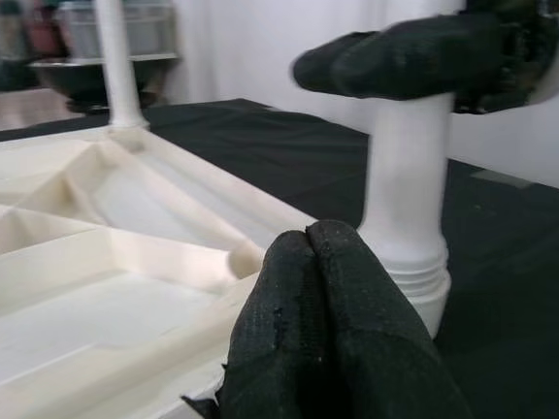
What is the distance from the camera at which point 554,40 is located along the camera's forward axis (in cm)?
14.8

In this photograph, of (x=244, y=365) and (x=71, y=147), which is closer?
(x=244, y=365)

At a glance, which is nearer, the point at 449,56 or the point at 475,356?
the point at 449,56

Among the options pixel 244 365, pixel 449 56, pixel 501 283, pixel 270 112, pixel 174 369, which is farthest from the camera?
pixel 270 112

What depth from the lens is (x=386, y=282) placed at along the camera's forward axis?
7.0 cm

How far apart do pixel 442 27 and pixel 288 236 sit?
0.316ft

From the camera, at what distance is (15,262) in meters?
0.235

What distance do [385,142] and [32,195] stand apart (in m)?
0.284

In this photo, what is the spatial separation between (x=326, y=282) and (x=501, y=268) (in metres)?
0.252

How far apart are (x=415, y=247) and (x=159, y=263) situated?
5.85 inches

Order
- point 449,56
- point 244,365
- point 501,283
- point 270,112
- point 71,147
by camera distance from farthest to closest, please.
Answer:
point 270,112 → point 71,147 → point 501,283 → point 449,56 → point 244,365

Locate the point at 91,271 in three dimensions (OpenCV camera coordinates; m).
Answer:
(-0.119, 0.039, 0.252)

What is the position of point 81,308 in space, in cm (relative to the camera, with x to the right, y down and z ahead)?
(-11.4, 5.7, 22.8)

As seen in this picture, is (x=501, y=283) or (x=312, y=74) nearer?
(x=312, y=74)

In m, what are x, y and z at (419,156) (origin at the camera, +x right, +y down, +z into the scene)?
(0.059, -0.022, 0.163)

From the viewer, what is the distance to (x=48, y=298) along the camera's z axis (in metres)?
0.236

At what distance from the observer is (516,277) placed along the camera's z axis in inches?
10.28

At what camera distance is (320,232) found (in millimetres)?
85

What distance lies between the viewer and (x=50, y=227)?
0.274m

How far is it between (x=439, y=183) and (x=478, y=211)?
211mm

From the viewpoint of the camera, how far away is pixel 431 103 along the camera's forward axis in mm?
153

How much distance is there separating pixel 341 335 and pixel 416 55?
103 millimetres

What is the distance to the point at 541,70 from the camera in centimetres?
15.3
